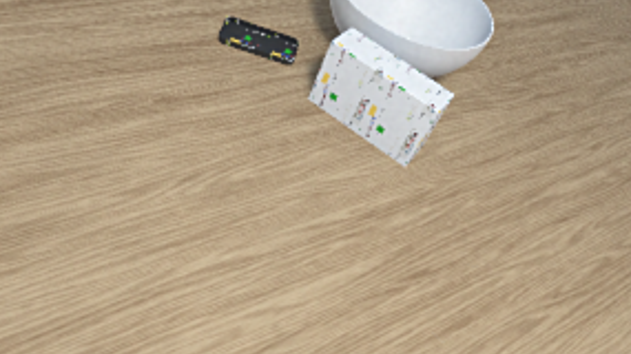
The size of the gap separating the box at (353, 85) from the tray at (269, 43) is 5.6 cm.
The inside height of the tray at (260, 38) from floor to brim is 0.8 cm.
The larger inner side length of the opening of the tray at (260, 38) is 10.7 cm.
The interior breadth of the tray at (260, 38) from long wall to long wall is 5.4 cm.
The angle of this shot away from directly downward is 44 degrees.
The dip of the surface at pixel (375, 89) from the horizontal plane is 90 degrees.
